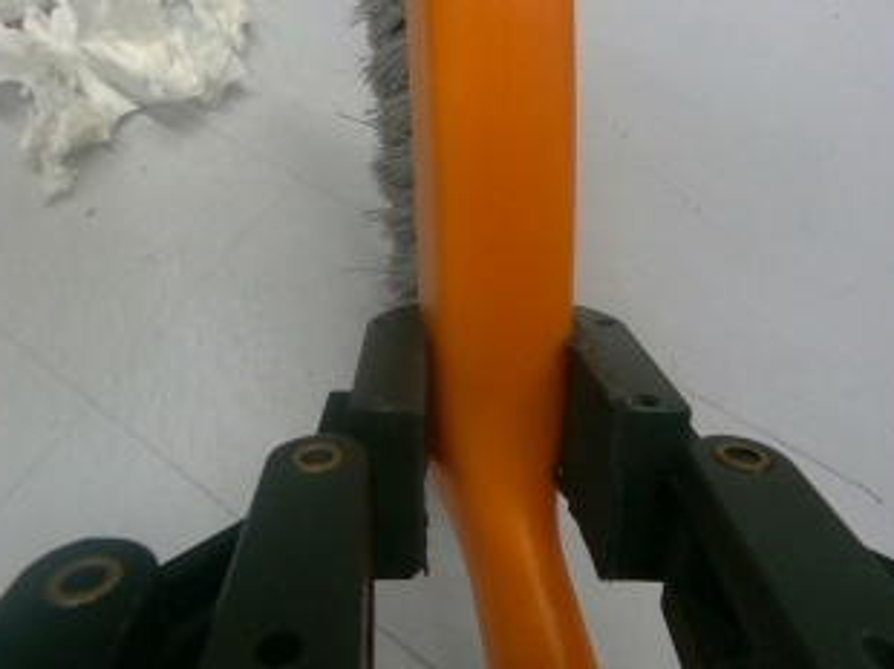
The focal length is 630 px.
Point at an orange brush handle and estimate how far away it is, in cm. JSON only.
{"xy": [488, 24], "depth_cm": 8.1}
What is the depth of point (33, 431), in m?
0.173
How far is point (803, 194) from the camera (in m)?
0.193
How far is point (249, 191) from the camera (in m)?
0.204
